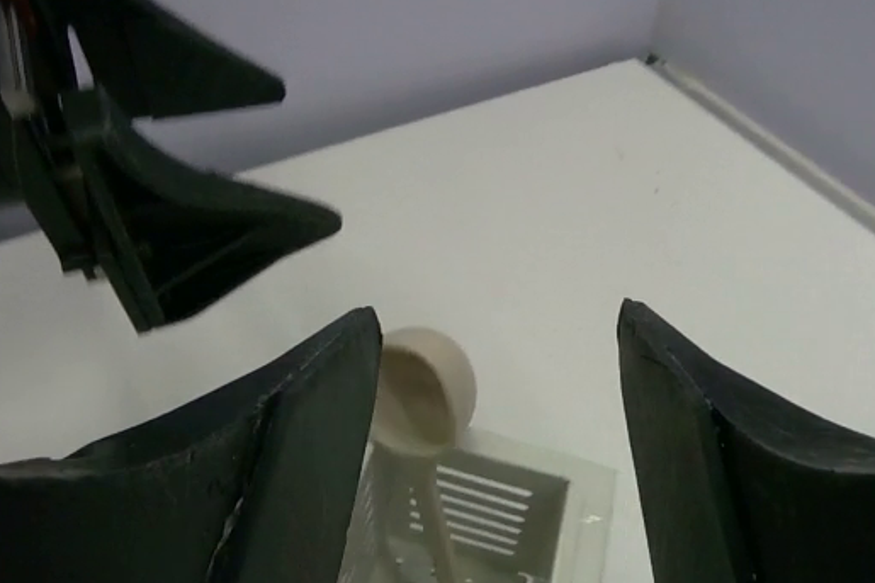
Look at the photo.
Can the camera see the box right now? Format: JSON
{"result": true}
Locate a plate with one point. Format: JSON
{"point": null}
